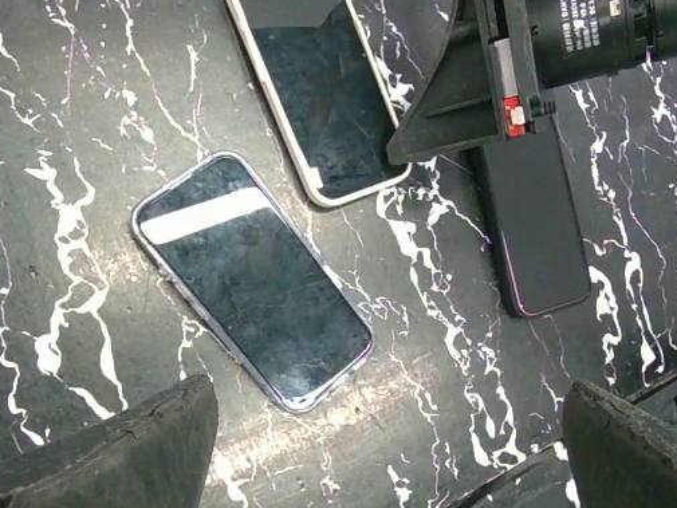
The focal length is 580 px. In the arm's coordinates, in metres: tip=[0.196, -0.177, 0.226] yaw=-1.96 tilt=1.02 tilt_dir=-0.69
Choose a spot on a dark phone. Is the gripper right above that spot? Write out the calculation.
Dark phone: at (515, 165)
Spot straight below the gripper: (233, 376)
Offset right in the image: about 0.195 m
Offset up in the image: about 0.154 m
Image right, in the arm's axes = (cos(yaw), sin(yaw)) = (cos(-1.96), sin(-1.96)) = (-0.379, -0.925)
Image up, in the arm's axes = (-sin(yaw), cos(yaw)) = (0.925, -0.379)
Move = offset right * image right + offset up * image up = 0.195 * (-0.379, -0.925) + 0.154 * (0.925, -0.379) = (0.069, -0.239) m
Goal = tip + move = (0.196, -0.177) + (0.069, -0.239) = (0.265, -0.416) m
Length of the move = sqrt(0.069^2 + (-0.239)^2) = 0.249 m
Lined up (within 0.02 m)? 0.249 >= 0.02, so no
